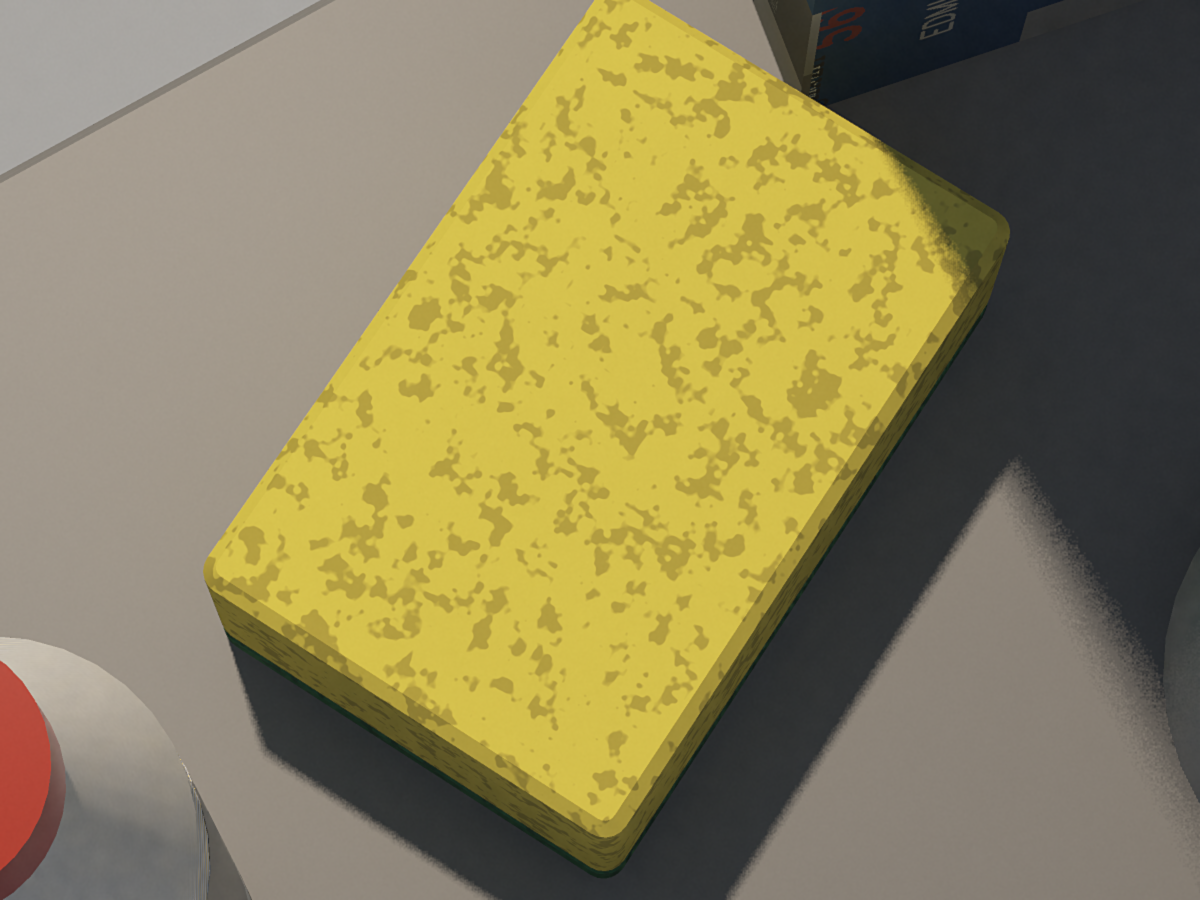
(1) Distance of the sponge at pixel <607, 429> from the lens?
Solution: Approximately 57.7 cm
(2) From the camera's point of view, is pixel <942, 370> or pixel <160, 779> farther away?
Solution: Pixel <942, 370>
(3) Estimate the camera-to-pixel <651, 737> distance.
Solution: Approximately 56.5 cm
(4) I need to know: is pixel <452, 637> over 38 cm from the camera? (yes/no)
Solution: Yes
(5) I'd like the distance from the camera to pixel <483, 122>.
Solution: Approximately 63.1 cm
